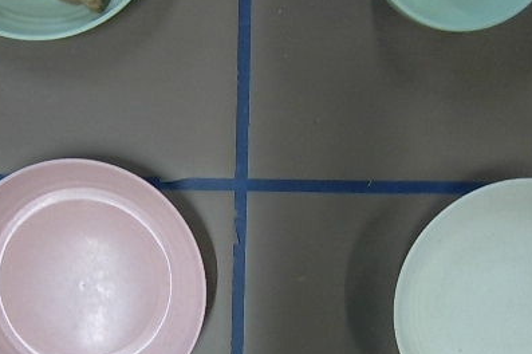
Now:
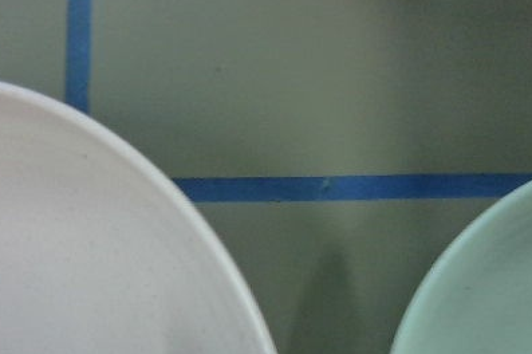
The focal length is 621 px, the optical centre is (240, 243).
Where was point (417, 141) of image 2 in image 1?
[374, 169]
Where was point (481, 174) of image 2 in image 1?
[404, 187]
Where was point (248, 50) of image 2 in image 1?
[294, 119]
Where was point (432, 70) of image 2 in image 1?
[384, 134]
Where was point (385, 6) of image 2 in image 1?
[363, 100]
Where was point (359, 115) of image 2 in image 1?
[347, 155]
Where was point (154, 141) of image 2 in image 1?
[246, 163]
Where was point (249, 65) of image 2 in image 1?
[294, 127]
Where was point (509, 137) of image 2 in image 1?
[419, 169]
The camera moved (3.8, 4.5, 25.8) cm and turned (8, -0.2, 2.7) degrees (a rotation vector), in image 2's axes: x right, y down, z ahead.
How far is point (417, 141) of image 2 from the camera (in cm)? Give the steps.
Match in image 1: (374, 169)
Lens distortion: small
With the camera's turn undone = (374, 169) rotated by (-8, 0.2, -2.7) degrees = (374, 250)
Disparity in y = 250 - 141 = 109 px
Pixels from centre = 250 - 243 = 7 px
Depth = (focal length * move down - pixels from centre * move ahead) / disparity = (621 * 4.5 - 7 * 25.8) / 109 = (2794.5 - 180.6) / 109 = 2613.9 / 109 = 24.0 cm
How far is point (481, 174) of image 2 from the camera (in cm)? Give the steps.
Match in image 1: (404, 187)
Lens distortion: small
With the camera's turn undone = (404, 187) rotated by (-8, 0.2, -2.7) degrees = (405, 266)
Disparity in y = 266 - 174 = 92 px
Pixels from centre = 266 - 243 = 23 px
Depth = (focal length * move down - pixels from centre * move ahead) / disparity = (621 * 4.5 - 23 * 25.8) / 92 = (2794.5 - 593.4) / 92 = 2201.1 / 92 = 23.9 cm
